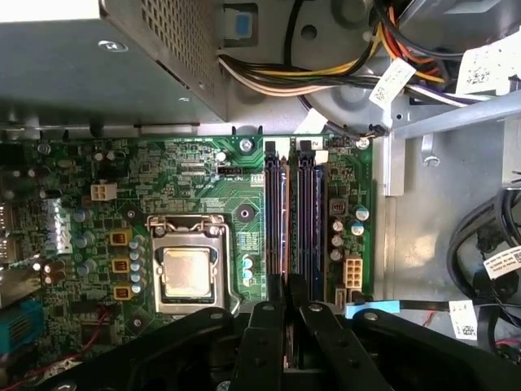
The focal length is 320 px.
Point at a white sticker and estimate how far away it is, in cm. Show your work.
Pixel: (464, 319)
Opposite edges: (461, 301), (466, 339)
Size in the image = sqrt((466 - 461)^2 + (339 - 301)^2) = 38 px
True size: about 2.2 cm
Depth = focal length * true size / size in the image = 320 * 2.2 / 38 = 18.5 cm
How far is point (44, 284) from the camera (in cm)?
21.9
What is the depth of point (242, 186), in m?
0.205
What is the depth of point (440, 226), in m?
0.219
